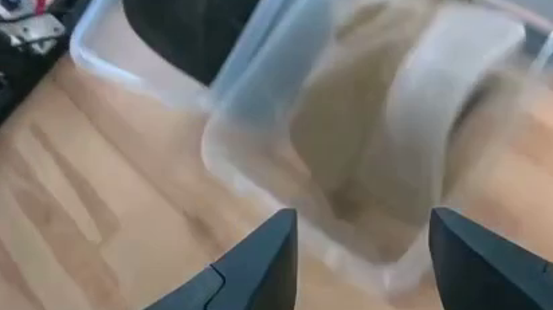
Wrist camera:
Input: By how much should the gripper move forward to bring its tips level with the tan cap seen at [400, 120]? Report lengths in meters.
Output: approx. 0.18 meters
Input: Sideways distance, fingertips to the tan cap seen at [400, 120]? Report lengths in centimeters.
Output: right by 3 centimeters
